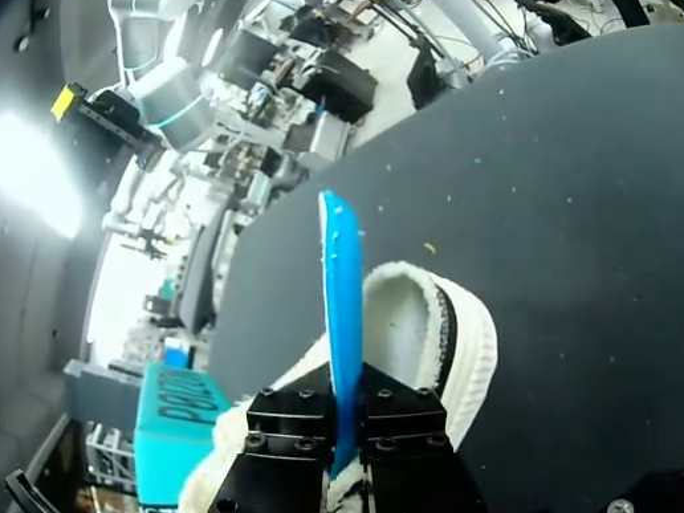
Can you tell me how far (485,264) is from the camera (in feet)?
0.474

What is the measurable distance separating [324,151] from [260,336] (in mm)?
1723

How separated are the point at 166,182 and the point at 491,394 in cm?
233.2

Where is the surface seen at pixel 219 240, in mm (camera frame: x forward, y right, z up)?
(1210, -566, 77)

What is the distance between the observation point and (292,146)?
1844mm

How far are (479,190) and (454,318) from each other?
96mm

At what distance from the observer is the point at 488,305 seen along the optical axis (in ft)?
0.443

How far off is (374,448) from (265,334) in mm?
318

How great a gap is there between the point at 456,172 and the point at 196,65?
5.921 metres

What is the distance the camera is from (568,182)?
0.112 metres

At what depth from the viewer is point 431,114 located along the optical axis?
226 mm

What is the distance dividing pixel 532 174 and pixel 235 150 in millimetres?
3958

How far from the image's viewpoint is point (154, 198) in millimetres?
1789

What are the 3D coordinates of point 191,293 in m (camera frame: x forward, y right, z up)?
(1.385, -0.833, -0.199)

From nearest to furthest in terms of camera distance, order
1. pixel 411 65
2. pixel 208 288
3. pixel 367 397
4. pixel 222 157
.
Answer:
1. pixel 367 397
2. pixel 208 288
3. pixel 411 65
4. pixel 222 157

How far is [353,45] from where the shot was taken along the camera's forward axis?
3.127 metres

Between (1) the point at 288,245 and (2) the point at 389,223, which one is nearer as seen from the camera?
(2) the point at 389,223

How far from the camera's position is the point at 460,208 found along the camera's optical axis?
172mm

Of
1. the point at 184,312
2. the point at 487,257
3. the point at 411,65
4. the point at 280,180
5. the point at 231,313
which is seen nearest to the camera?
the point at 487,257

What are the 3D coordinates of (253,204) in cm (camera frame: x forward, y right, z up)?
(295.8, -97.1, 57.4)

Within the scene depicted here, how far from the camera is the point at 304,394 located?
8.2cm

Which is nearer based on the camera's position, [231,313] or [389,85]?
[231,313]

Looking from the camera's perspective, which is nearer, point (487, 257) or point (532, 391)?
point (532, 391)
